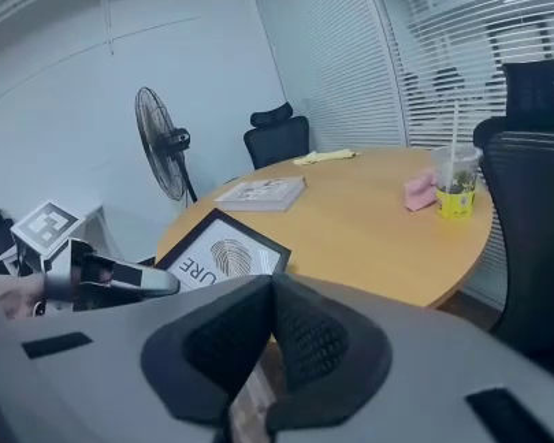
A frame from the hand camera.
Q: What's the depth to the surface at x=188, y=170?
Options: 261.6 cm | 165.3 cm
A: 165.3 cm
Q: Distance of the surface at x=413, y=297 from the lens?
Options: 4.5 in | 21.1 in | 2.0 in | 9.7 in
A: 9.7 in
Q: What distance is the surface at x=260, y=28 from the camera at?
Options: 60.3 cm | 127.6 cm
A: 127.6 cm
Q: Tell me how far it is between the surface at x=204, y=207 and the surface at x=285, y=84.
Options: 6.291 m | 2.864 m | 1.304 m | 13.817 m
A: 1.304 m
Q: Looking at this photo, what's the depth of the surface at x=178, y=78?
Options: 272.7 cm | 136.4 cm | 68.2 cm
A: 136.4 cm
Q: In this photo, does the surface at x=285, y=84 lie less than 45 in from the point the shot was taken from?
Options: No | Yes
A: No
